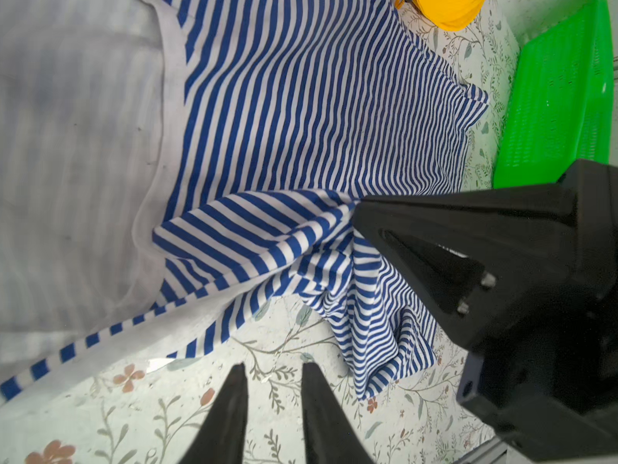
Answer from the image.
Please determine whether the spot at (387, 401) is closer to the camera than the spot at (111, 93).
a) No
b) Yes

a) No

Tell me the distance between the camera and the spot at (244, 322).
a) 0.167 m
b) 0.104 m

a) 0.167 m

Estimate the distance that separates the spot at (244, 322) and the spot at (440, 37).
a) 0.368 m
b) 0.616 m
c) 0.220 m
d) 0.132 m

a) 0.368 m

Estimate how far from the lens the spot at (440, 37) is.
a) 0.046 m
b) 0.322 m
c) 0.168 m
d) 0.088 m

b) 0.322 m

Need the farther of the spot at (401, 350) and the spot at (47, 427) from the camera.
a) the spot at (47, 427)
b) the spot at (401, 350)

b) the spot at (401, 350)

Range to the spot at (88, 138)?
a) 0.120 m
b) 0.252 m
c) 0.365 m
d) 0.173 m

a) 0.120 m

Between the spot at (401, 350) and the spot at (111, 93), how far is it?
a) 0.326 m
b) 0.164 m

a) 0.326 m

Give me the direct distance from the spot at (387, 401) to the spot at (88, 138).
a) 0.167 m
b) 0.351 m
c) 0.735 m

b) 0.351 m

